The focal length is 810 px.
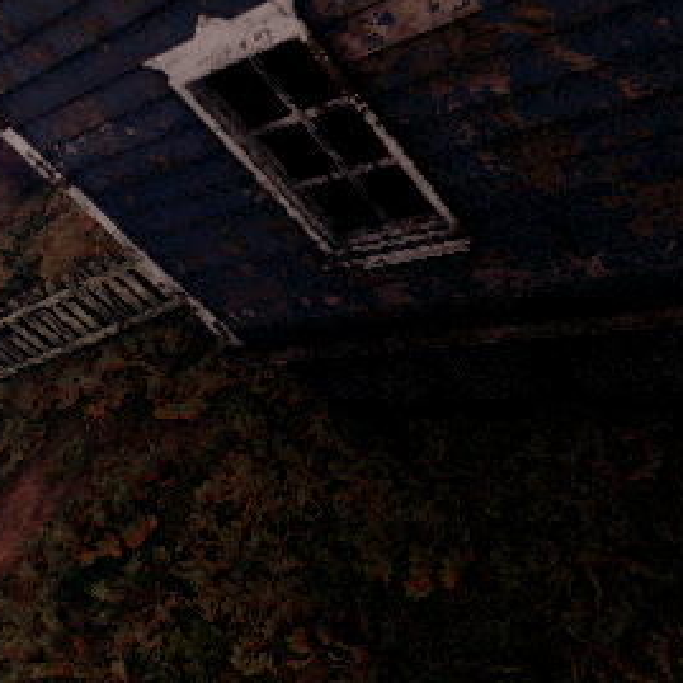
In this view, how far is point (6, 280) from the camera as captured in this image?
1282cm

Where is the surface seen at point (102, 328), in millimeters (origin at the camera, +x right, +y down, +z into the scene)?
(-2921, -239, 10045)

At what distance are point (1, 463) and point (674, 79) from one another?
29.5ft

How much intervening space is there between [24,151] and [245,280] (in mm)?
1645

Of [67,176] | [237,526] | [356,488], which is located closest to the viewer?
[67,176]

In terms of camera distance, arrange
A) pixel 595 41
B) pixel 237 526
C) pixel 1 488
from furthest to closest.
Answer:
pixel 1 488, pixel 237 526, pixel 595 41

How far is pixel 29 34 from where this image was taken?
4.06 meters

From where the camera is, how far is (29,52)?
4.19m

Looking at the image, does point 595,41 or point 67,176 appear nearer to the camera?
point 595,41

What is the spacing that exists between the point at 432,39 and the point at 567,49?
0.56 meters

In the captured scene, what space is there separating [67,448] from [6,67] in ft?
17.5

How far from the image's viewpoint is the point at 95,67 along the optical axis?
4.12m

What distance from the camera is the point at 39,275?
1286 cm

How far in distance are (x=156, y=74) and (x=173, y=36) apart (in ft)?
1.10

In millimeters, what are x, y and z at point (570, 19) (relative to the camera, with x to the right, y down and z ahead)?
(892, -1262, 2990)

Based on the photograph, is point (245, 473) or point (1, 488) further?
point (1, 488)

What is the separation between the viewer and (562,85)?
10.8ft

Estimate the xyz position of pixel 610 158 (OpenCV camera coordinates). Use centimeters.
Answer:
(120, -84, 356)

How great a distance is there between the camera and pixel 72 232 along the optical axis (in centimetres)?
1278

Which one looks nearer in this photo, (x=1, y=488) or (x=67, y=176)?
(x=67, y=176)

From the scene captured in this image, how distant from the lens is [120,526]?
7.36 meters

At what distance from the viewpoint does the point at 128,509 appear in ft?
24.3

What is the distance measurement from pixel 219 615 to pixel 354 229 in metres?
3.23
